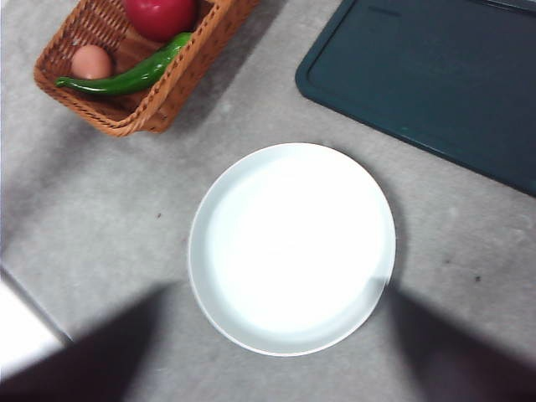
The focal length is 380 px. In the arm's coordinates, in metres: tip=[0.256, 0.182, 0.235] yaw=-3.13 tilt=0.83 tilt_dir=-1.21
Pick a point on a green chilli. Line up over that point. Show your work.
Green chilli: pixel (126, 77)
Where the gripper would land: (361, 329)
Gap right in the picture ≈ -0.229 m
Gap up in the picture ≈ 0.265 m
Picture right, in the arm's axes = (cos(yaw), sin(yaw)) = (cos(-3.13), sin(-3.13)) = (-1.000, -0.012)
Picture up, in the arm's axes = (-sin(yaw), cos(yaw)) = (0.012, -1.000)
Move = gap right × picture right + gap up × picture up = -0.229 × (-1.000, -0.012) + 0.265 × (0.012, -1.000) = (0.232, -0.262) m
Target = tip + move = (0.256, 0.182) + (0.232, -0.262) = (0.488, -0.080) m
Length of the move = √(0.232² + (-0.262)²) = 0.350 m
Lined up before the move (within 0.02 m)? 0.350 ≥ 0.02, so no
